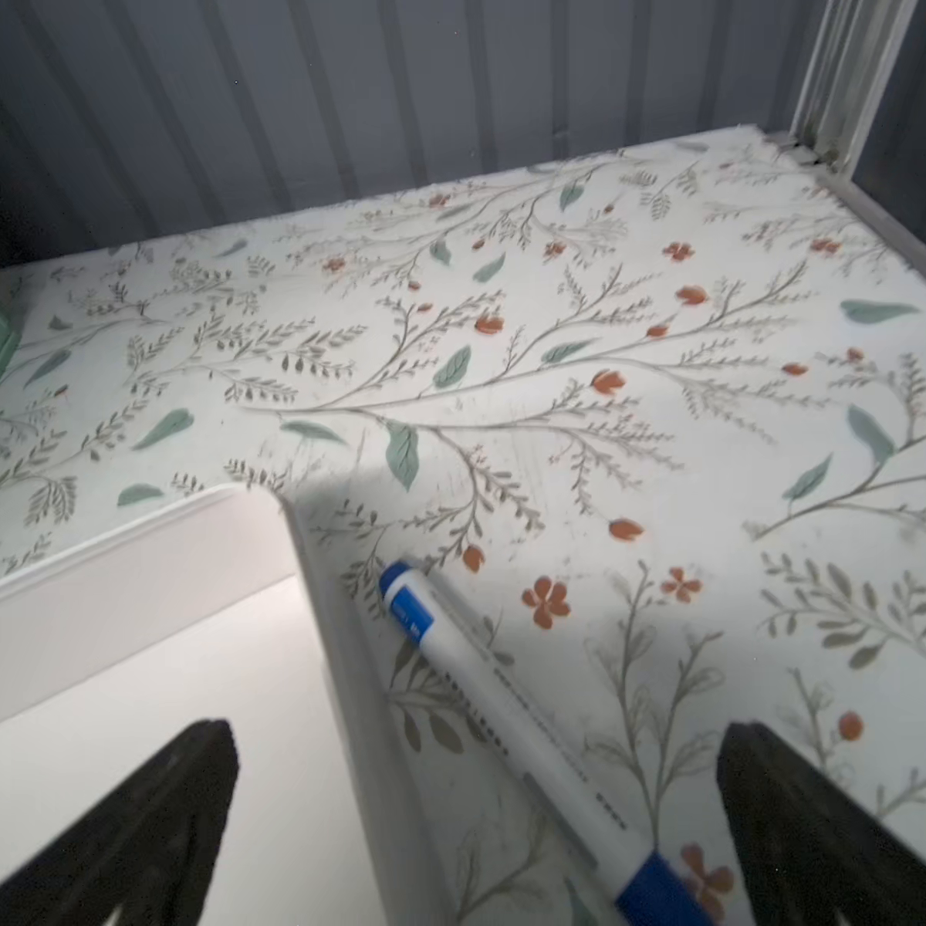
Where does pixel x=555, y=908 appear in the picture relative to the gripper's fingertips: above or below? Pixel x=555, y=908 appears below the gripper's fingertips in the picture.
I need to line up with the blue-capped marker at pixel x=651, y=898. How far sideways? My estimate is 0.038 metres to the right.
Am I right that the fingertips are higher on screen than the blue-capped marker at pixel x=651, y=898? Yes.
